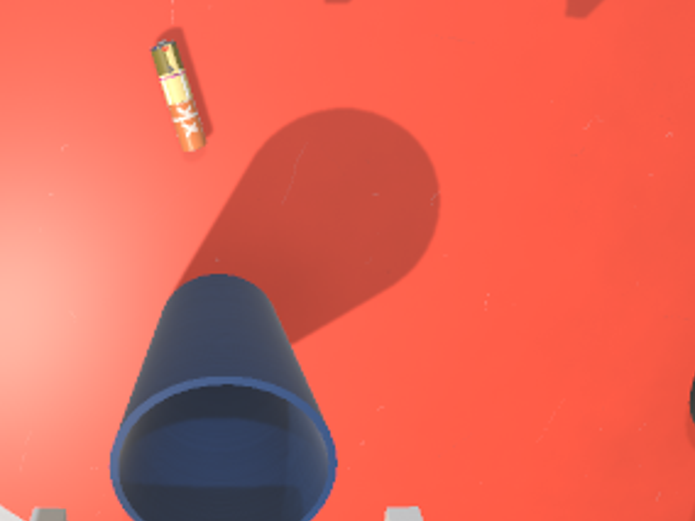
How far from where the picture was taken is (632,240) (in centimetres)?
35.8

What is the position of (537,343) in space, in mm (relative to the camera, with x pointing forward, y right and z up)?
(371, 96, -41)

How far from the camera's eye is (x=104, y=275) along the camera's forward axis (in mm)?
318

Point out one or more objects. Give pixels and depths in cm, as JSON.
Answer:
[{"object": "cup", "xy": [221, 436], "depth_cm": 30.7}, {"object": "battery", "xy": [179, 96], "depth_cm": 28.5}]

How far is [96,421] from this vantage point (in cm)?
34.6

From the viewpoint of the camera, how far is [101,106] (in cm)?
29.0

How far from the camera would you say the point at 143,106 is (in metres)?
0.29

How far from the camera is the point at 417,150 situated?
1.055 ft

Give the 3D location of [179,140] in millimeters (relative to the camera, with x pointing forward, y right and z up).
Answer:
(295, -66, 48)

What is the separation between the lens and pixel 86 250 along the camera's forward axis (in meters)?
0.31

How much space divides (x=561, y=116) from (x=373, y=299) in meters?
0.12

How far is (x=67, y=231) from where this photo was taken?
0.31m
